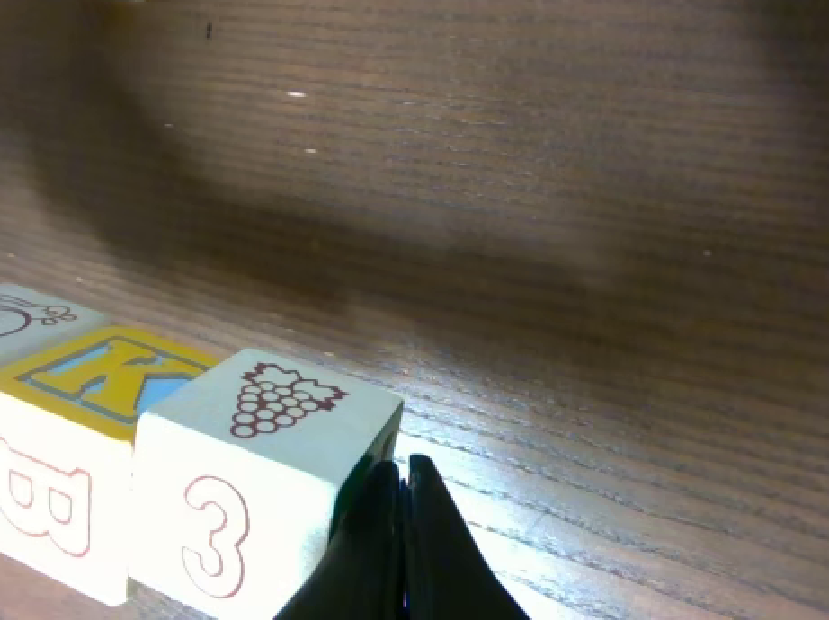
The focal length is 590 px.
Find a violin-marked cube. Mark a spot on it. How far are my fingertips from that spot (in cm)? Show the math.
Where the fingertips would meet: pixel (385, 508), depth ≈ 9.5 cm
Violin-marked cube: pixel (62, 403), depth ≈ 9.1 cm
Forward = object depth − fingertip depth = 9.1 − 9.5 = -0.4 cm
Right of the fingertips ≈ -5.1 cm
Down from the fingertips ≈ -1.8 cm
Total distance = √(forward² + right² + down²) = √((-0.4)² + (-5.1)² + (-1.8)²) = 5.4 cm
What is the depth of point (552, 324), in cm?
14.5
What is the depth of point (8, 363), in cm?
9.8
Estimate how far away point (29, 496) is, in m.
0.093
